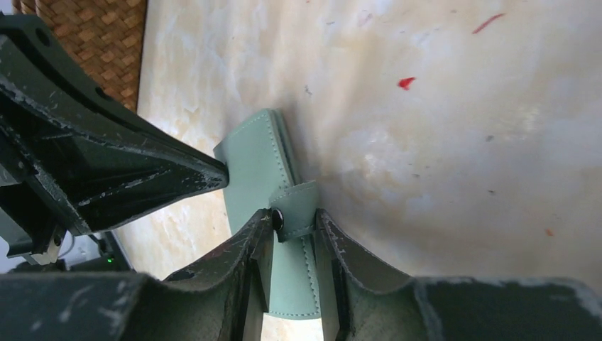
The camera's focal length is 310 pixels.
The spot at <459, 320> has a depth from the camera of 3.1 cm.
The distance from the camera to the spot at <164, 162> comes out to 16.9 cm.
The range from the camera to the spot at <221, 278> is 6.8 cm.
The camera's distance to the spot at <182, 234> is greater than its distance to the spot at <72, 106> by 16.9 cm.
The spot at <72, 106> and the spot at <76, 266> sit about 47.9 cm from each other.
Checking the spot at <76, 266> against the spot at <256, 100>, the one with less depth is the spot at <256, 100>.
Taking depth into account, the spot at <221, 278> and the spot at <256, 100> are 13.4 cm apart.
